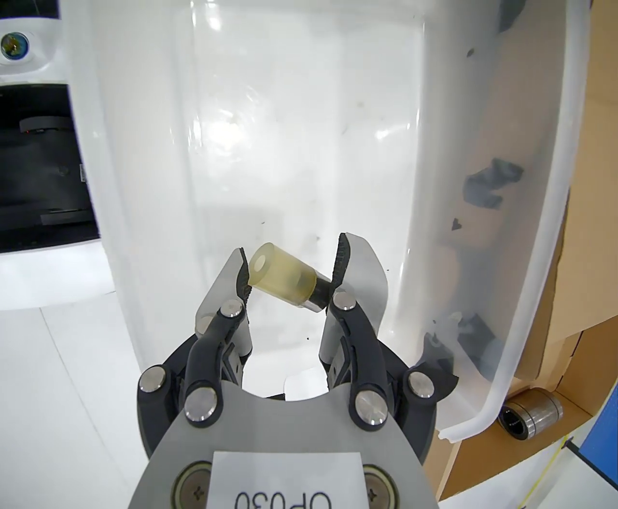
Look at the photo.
Operator: is point (231, 305) behind point (235, 66) depth-wise
[a] No [b] Yes
Robot: a
Operator: Depth comparison between point (466, 476) and point (528, 236): which is farther?
[a] point (466, 476) [b] point (528, 236)
Robot: a
Operator: From where this photo was taken, how far away is point (368, 96)?
[a] 7.3 centimetres [b] 16.0 centimetres
Robot: b
Operator: What's the z-distance of point (167, 264) from the camera?
[a] 26.9 centimetres [b] 41.6 centimetres [c] 17.4 centimetres
Robot: c
Operator: How much distance separates the camera from point (370, 217)?
[a] 4.7 centimetres [b] 9.3 centimetres [c] 18.7 centimetres
Robot: c
